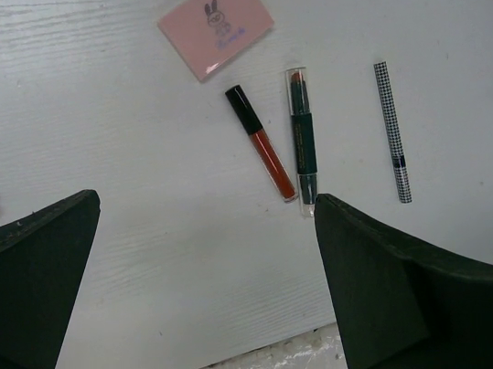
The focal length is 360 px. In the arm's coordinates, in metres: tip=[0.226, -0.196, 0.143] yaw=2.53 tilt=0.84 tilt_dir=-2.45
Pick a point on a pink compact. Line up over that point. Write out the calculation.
Pink compact: at (215, 22)
Going straight down, the gripper lands at: (163, 167)
Offset right in the image ≈ 0.036 m
Offset up in the image ≈ 0.107 m
Image right, in the arm's axes = (cos(yaw), sin(yaw)) = (cos(2.53), sin(2.53)) = (-0.819, 0.574)
Image up, in the arm's axes = (-sin(yaw), cos(yaw)) = (-0.574, -0.819)
Move = offset right × image right + offset up × image up = 0.036 × (-0.819, 0.574) + 0.107 × (-0.574, -0.819) = (-0.091, -0.067) m
Goal = tip + move = (0.226, -0.196) + (-0.091, -0.067) = (0.135, -0.263) m
Distance to move = √((-0.091)² + (-0.067)²) = 0.113 m
Lined up before moving (within 0.02 m)? 0.113 ≥ 0.02, so no
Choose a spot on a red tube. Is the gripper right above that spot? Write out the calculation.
Red tube: at (262, 145)
Going straight down, the gripper lands at: (163, 167)
Offset right in the image ≈ 0.075 m
Offset up in the image ≈ 0.016 m
Image right, in the arm's axes = (cos(yaw), sin(yaw)) = (cos(2.53), sin(2.53)) = (-0.819, 0.574)
Image up, in the arm's axes = (-sin(yaw), cos(yaw)) = (-0.574, -0.819)
Move = offset right × image right + offset up × image up = 0.075 × (-0.819, 0.574) + 0.016 × (-0.574, -0.819) = (-0.071, 0.030) m
Goal = tip + move = (0.226, -0.196) + (-0.071, 0.030) = (0.155, -0.166) m
Distance to move = √((-0.071)² + 0.030²) = 0.077 m
Lined up (within 0.02 m)? 0.077 ≥ 0.02, so no
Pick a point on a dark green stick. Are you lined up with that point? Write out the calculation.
Dark green stick: at (302, 139)
Going straight down, the gripper lands at: (163, 167)
Offset right in the image ≈ 0.106 m
Offset up in the image ≈ 0.021 m
Image right, in the arm's axes = (cos(yaw), sin(yaw)) = (cos(2.53), sin(2.53)) = (-0.819, 0.574)
Image up, in the arm's axes = (-sin(yaw), cos(yaw)) = (-0.574, -0.819)
Move = offset right × image right + offset up × image up = 0.106 × (-0.819, 0.574) + 0.021 × (-0.574, -0.819) = (-0.099, 0.044) m
Goal = tip + move = (0.226, -0.196) + (-0.099, 0.044) = (0.127, -0.152) m
Distance to move = √((-0.099)² + 0.044²) = 0.108 m
Lined up (within 0.02 m)? 0.108 ≥ 0.02, so no
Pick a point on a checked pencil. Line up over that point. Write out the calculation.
Checked pencil: at (392, 129)
Going straight down, the gripper lands at: (163, 167)
Offset right in the image ≈ 0.198 m
Offset up in the image ≈ 0.030 m
Image right, in the arm's axes = (cos(yaw), sin(yaw)) = (cos(2.53), sin(2.53)) = (-0.819, 0.574)
Image up, in the arm's axes = (-sin(yaw), cos(yaw)) = (-0.574, -0.819)
Move = offset right × image right + offset up × image up = 0.198 × (-0.819, 0.574) + 0.030 × (-0.574, -0.819) = (-0.179, 0.089) m
Goal = tip + move = (0.226, -0.196) + (-0.179, 0.089) = (0.047, -0.107) m
Distance to move = √((-0.179)² + 0.089²) = 0.200 m
Lined up before moving (within 0.02 m)? 0.200 ≥ 0.02, so no
